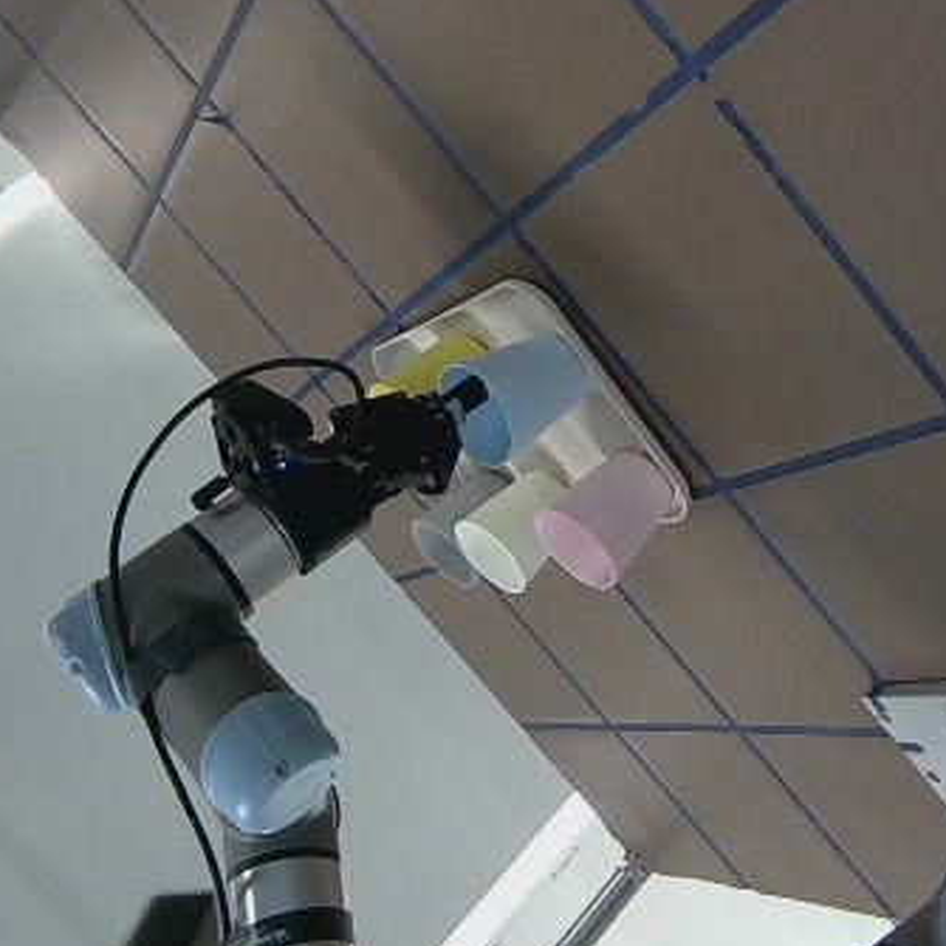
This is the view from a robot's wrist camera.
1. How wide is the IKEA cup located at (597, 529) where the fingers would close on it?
63 millimetres
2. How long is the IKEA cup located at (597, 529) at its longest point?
97 millimetres
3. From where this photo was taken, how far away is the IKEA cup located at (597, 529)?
927 millimetres
